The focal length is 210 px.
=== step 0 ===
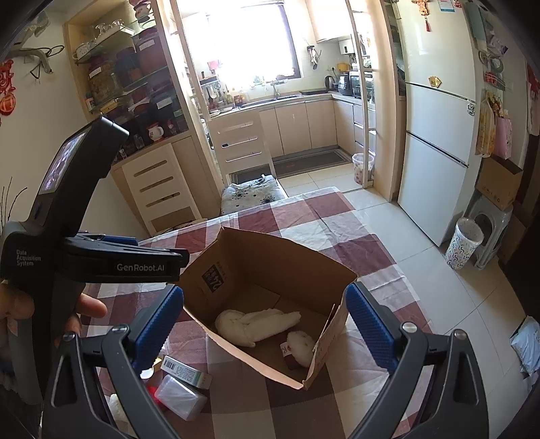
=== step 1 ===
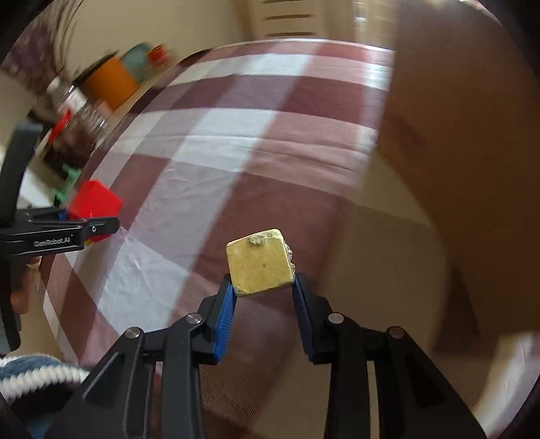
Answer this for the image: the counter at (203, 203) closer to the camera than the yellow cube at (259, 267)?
Nope.

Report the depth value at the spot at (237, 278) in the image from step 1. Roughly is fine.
Roughly 10cm.

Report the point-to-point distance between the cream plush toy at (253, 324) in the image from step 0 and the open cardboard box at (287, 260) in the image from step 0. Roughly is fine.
Roughly 13cm.

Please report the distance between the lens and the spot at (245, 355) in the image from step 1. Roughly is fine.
Roughly 13cm.

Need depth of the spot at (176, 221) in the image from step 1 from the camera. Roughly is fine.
Roughly 20cm.

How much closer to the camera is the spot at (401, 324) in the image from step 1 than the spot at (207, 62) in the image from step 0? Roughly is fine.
192cm.

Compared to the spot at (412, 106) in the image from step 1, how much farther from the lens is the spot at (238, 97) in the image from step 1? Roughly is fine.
Roughly 17cm.

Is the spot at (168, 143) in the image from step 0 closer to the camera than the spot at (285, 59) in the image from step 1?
Nope.

